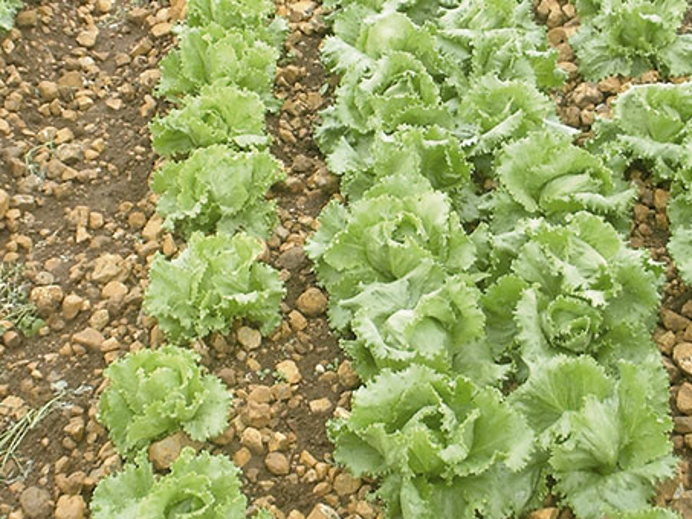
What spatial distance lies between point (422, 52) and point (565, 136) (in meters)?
1.06

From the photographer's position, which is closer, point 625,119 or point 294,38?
point 625,119

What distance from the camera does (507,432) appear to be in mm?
3701

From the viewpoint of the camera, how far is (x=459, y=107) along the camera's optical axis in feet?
17.3

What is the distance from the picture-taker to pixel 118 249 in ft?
16.7

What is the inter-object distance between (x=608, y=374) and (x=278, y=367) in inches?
52.8

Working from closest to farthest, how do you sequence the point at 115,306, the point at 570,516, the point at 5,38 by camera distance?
1. the point at 570,516
2. the point at 115,306
3. the point at 5,38

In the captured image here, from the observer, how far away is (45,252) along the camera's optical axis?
16.7 feet

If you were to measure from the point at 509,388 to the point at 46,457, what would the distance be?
186 centimetres

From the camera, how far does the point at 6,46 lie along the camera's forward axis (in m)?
6.07

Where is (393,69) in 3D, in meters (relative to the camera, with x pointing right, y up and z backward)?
(0.24, 0.95, -5.29)

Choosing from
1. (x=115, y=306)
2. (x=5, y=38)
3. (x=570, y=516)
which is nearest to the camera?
(x=570, y=516)

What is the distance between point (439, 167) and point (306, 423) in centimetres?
142

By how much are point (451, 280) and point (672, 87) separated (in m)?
1.78

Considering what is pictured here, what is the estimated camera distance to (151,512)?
3602 millimetres

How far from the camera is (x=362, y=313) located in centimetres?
412

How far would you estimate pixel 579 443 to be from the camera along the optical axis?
3.68 meters

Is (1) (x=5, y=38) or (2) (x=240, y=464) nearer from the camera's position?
(2) (x=240, y=464)

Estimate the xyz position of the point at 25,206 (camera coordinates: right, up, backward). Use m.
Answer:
(-1.59, 0.26, -5.30)

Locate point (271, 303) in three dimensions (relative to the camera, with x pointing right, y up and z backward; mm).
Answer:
(-322, -187, -4566)

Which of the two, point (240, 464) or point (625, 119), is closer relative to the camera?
point (240, 464)

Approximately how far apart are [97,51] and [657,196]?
133 inches

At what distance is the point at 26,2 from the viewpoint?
6442mm
